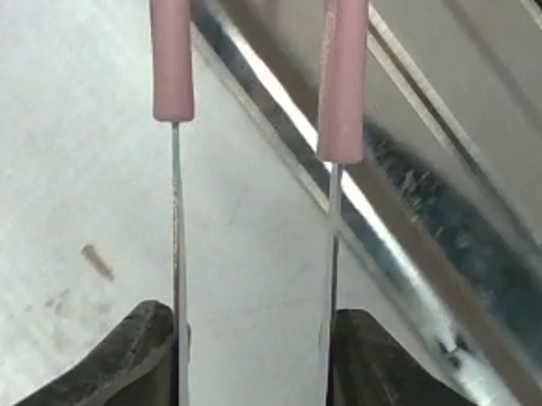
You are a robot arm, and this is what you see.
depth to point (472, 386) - 238 mm
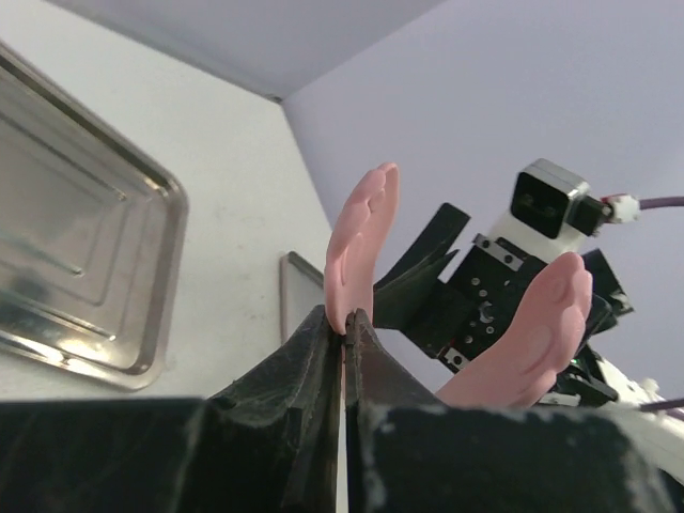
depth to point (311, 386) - 85 mm
